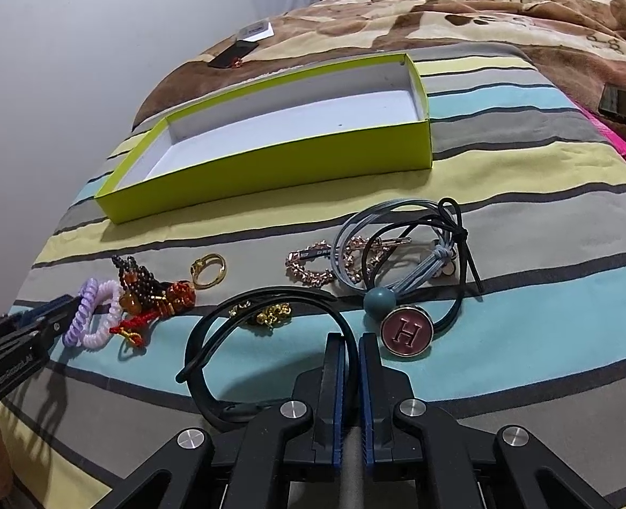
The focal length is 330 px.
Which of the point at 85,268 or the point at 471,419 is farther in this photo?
the point at 85,268

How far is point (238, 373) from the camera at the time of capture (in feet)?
0.448

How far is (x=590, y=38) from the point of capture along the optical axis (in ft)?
1.471

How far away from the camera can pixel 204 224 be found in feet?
0.706

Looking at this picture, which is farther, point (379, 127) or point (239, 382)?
point (379, 127)

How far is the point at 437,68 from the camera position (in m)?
0.294

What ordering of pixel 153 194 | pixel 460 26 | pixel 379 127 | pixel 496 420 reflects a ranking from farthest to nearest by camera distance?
pixel 460 26 → pixel 153 194 → pixel 379 127 → pixel 496 420

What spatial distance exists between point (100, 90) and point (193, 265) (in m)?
1.541

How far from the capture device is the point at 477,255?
0.138m

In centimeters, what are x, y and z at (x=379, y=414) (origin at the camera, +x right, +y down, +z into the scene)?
(1.5, 3.8, 7.0)

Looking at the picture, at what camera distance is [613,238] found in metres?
0.113

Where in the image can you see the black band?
(264,300)

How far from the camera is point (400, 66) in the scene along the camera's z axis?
0.865 feet

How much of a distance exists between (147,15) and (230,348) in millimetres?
1797

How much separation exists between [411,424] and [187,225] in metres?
0.202

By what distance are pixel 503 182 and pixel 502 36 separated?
616 millimetres

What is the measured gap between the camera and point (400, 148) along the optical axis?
0.178 m

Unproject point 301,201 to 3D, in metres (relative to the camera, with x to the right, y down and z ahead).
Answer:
(-0.007, -0.032, 0.198)
